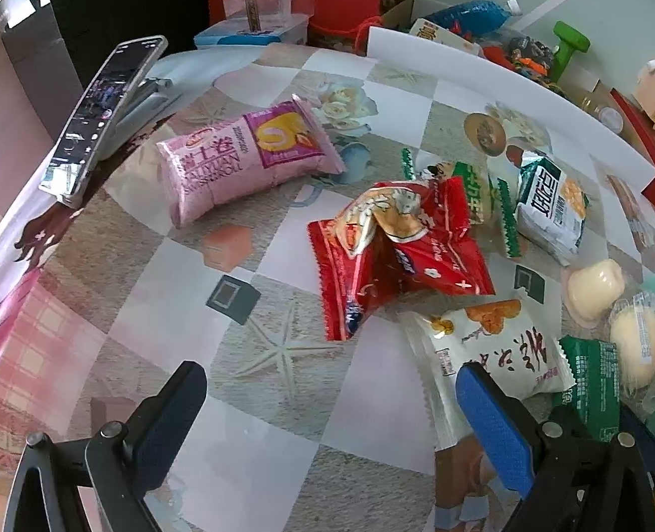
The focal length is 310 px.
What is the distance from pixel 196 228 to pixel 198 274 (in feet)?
0.100

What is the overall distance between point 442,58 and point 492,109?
0.085m

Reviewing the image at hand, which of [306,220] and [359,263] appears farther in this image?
[306,220]

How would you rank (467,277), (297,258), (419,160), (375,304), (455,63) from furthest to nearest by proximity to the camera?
(455,63) → (419,160) → (297,258) → (375,304) → (467,277)

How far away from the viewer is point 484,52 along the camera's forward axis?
345 millimetres

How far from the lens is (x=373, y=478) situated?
0.368ft

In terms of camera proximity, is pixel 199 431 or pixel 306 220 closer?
pixel 199 431

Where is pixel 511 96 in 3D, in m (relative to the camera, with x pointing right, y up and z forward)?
(0.198, 0.186, 0.253)

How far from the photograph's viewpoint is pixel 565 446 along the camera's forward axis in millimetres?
52

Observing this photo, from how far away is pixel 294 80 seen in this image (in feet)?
0.782

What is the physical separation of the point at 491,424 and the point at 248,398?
10.2 cm

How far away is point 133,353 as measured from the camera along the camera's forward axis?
0.433 ft

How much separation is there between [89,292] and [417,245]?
0.166m

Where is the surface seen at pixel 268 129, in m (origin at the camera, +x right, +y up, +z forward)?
(-0.033, 0.077, 0.159)

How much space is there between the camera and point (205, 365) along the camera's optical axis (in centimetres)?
13.4

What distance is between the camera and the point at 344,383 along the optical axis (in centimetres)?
13.3

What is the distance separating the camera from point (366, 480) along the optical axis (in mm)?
112

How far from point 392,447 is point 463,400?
43 millimetres

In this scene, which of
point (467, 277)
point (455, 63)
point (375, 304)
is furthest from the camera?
point (455, 63)

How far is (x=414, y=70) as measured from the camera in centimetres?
24.7

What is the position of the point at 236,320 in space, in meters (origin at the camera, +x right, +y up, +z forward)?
(-0.044, -0.027, 0.145)

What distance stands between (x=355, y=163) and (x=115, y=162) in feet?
0.631

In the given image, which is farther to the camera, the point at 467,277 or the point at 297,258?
the point at 297,258
